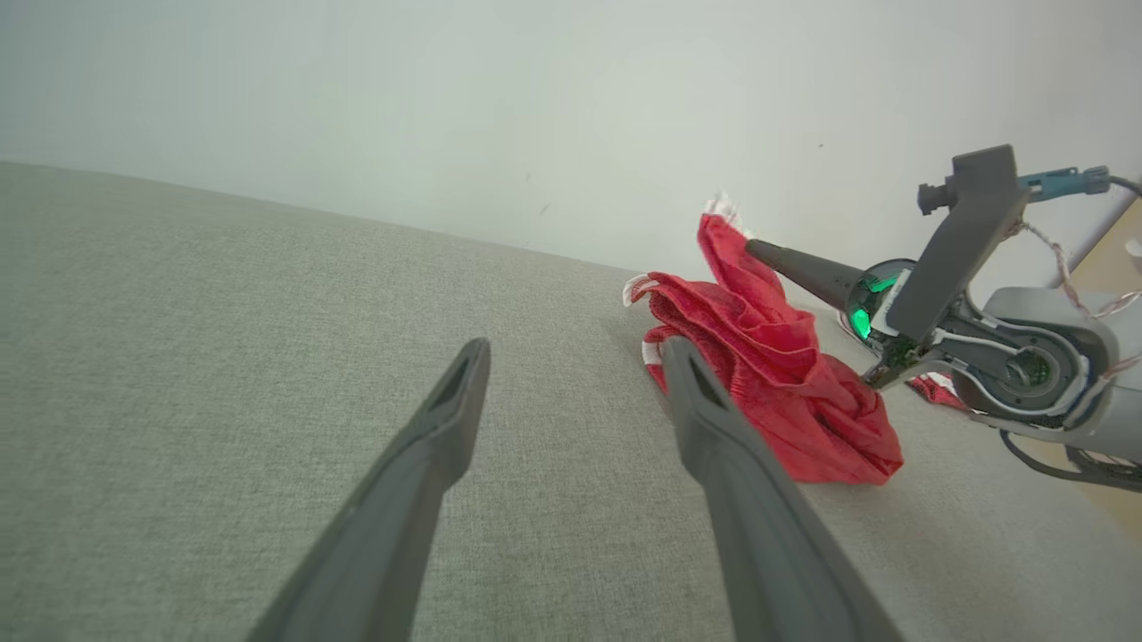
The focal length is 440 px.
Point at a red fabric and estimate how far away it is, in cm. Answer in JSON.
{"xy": [815, 411], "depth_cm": 23.3}
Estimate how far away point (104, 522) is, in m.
0.127
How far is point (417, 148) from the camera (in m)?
0.490
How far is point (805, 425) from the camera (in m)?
0.229
